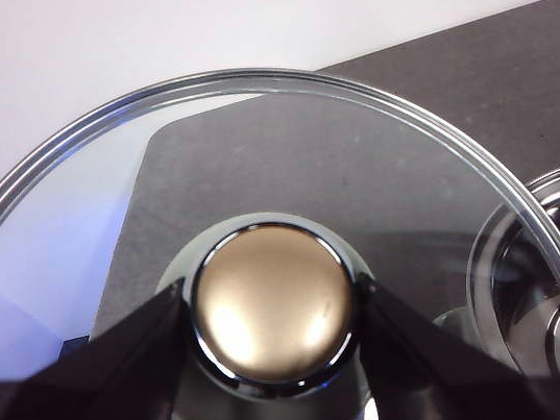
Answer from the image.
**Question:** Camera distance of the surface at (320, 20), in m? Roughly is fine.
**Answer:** 0.75

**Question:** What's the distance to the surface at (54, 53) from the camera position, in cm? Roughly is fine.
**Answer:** 77

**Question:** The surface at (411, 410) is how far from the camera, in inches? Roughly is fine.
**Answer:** 4

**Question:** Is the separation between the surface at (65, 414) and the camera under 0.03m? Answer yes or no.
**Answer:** No.

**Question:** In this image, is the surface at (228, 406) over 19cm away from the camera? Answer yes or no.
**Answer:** No.

